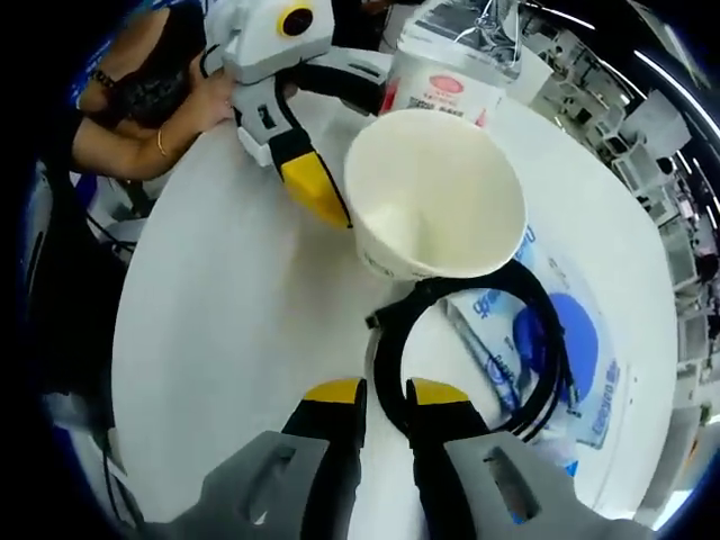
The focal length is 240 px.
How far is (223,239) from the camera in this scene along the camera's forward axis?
0.142 m

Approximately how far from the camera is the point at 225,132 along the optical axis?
17.2 cm

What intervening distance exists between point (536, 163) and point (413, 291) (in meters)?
0.266

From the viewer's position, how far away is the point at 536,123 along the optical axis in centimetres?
30.3

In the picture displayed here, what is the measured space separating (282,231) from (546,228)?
0.248 metres

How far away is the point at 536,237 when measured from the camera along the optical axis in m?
0.166

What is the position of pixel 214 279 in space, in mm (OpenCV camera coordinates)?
(-114, 4, 133)

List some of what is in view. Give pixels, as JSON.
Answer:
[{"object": "bottle", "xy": [456, 56]}]

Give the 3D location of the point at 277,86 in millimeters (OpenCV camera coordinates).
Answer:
(-68, -121, 107)

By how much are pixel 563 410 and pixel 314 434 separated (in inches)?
7.40

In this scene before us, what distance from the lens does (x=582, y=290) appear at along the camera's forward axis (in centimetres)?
16.7

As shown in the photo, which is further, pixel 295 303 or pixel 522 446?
pixel 295 303

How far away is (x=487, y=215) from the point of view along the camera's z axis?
0.095 metres

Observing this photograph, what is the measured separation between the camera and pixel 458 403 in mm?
81

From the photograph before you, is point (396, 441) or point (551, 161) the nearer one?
point (396, 441)

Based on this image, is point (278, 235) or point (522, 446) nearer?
point (522, 446)

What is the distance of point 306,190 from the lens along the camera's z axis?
113mm

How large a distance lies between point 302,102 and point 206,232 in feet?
0.565
